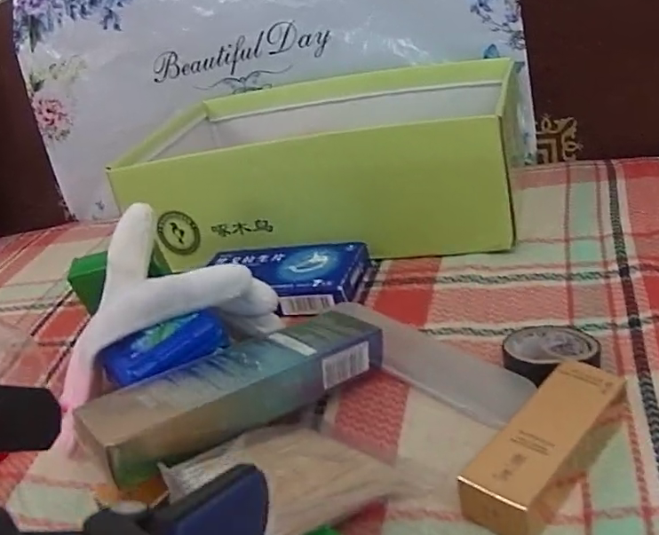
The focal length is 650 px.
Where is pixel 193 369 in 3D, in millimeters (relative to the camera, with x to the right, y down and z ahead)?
(-61, 44, 286)

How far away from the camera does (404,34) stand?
0.507 m

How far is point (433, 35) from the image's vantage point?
19.74 inches

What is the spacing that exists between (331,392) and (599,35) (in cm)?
35.1

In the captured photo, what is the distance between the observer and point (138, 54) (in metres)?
0.575

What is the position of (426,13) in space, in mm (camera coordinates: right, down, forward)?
(70, -202, 496)

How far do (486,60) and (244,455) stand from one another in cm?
36.8

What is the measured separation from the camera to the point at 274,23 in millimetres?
531

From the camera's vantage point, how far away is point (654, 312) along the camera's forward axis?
0.313 m

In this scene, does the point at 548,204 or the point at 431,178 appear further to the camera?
the point at 548,204

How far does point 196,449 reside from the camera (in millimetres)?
254

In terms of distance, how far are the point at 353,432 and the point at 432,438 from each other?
0.122 feet

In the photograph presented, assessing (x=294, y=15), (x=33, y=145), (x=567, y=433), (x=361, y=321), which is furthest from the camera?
(x=33, y=145)

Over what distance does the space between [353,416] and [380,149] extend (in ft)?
0.529

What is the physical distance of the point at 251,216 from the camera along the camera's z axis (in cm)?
43.6

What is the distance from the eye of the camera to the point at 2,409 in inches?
6.46

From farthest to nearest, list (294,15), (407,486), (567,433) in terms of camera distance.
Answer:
(294,15)
(407,486)
(567,433)

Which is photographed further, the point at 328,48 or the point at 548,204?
the point at 328,48

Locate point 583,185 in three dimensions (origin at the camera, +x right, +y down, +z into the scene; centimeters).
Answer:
(18.2, -6.1, 45.3)

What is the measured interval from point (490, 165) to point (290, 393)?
0.588 ft

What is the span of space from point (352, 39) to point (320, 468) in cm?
37.9

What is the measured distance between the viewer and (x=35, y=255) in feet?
2.003

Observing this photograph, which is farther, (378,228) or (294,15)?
(294,15)
